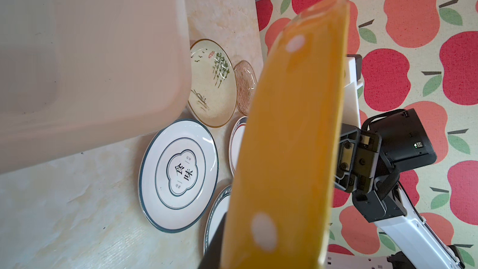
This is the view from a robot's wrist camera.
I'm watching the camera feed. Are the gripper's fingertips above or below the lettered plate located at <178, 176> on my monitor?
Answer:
Below
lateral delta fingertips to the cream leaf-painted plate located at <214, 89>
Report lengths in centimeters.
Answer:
Left 9.2 centimeters
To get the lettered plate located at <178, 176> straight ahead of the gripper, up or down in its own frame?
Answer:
Down
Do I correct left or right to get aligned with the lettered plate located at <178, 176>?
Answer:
Left
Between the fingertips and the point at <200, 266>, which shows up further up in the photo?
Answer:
The fingertips
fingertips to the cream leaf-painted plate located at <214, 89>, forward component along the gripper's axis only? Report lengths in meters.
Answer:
About 0.387 meters
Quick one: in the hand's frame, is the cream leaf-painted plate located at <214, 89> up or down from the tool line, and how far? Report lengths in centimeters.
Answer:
Down 9.7 centimeters
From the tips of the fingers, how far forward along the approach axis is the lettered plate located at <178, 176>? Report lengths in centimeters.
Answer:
About 21.9 centimeters
